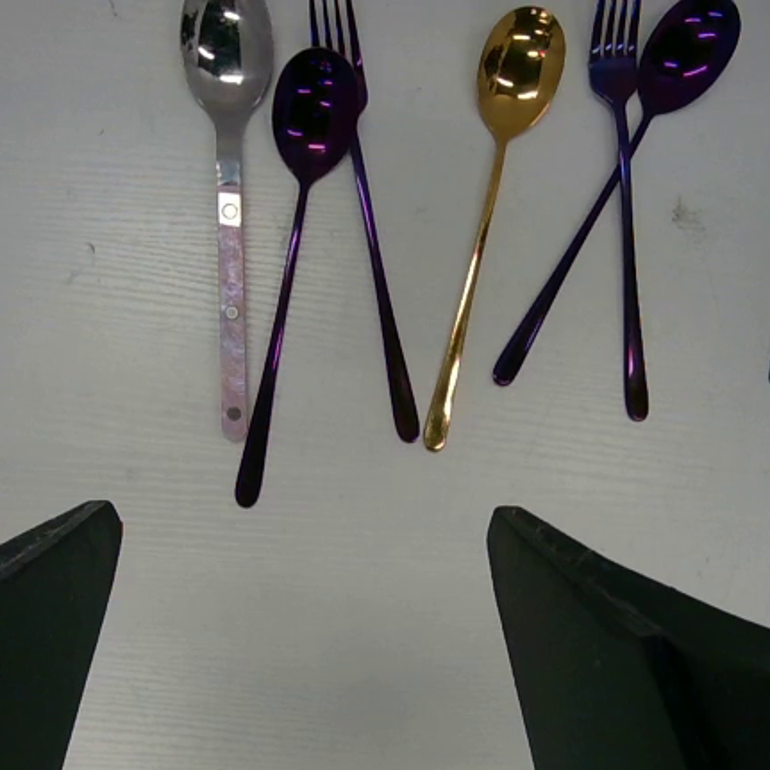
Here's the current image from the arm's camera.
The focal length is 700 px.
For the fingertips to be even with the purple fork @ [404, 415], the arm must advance fourteen centimetres.
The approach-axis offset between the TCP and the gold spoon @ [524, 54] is twenty-five centimetres.
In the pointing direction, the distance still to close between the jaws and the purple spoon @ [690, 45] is twenty-six centimetres.
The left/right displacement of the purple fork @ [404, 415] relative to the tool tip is four centimetres to the right.
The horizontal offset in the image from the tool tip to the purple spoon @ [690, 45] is seventeen centimetres to the right.
